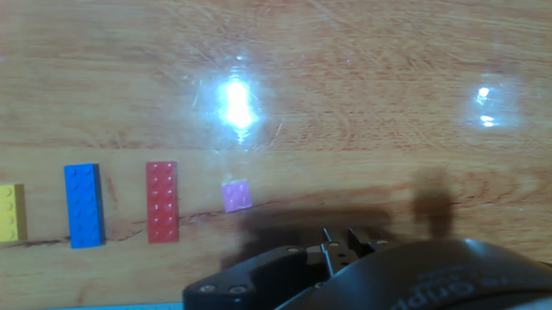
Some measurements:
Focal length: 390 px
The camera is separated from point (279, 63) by 24.8 centimetres.
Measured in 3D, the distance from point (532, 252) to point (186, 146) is 24.1 centimetres.
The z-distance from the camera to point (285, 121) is 24.8 centimetres.
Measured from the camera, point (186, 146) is 24.2 centimetres away.
